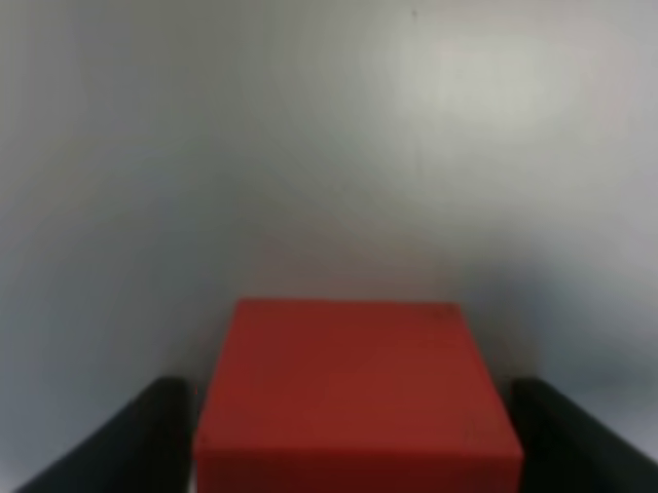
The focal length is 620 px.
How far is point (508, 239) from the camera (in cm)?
11.5
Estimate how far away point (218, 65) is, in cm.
10.2
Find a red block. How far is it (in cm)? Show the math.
Position in the image: (354, 390)
Opposite edges: (208, 395), (498, 395)
Span in pixels = 498 − 208 = 290 px
True span ≈ 4.5 cm
Distance = focal length × true span ÷ span in pixels = 620 × 4.5 ÷ 290 = 9.6 cm
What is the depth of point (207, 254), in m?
0.12
